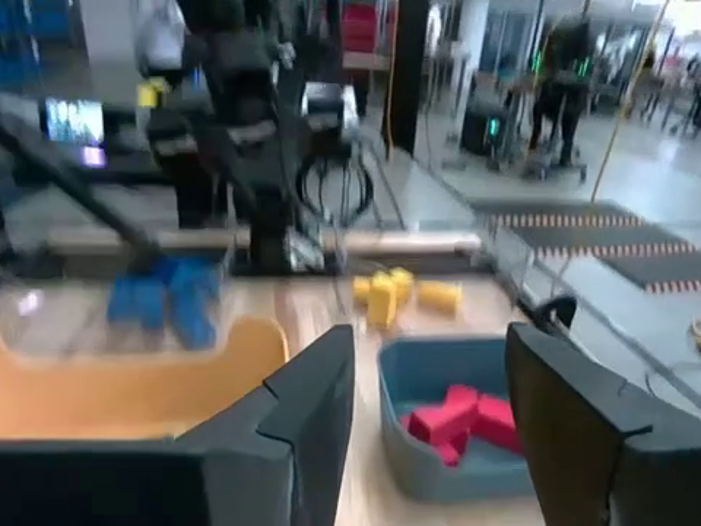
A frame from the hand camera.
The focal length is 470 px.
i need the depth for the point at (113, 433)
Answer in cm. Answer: About 43.7cm
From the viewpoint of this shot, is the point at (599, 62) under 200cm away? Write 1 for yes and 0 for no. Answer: 0
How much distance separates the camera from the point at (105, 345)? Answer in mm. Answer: About 559mm
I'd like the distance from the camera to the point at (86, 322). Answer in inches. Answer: About 23.5in
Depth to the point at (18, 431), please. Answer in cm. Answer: About 42.2cm
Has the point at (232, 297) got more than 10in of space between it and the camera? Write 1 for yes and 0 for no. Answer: 1
